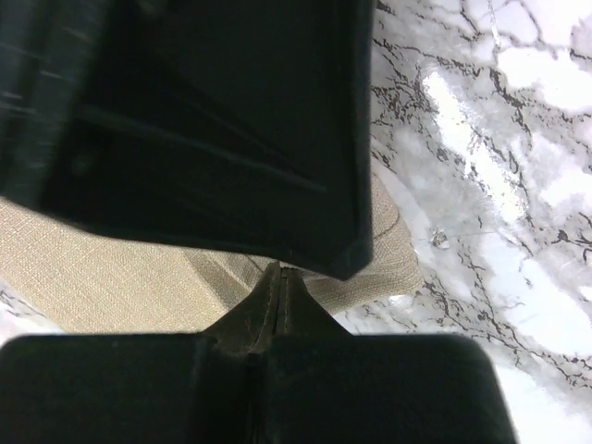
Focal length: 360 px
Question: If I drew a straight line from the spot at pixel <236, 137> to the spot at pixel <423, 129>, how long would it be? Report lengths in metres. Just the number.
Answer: 0.08

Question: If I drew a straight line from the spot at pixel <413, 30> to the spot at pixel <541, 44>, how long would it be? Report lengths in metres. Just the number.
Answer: 0.04

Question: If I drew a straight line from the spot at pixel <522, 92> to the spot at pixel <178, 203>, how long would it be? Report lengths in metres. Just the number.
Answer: 0.11

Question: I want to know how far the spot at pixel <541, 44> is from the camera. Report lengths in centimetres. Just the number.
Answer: 11

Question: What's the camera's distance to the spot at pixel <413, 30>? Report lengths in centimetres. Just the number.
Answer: 11

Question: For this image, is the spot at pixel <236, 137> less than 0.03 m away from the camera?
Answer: no

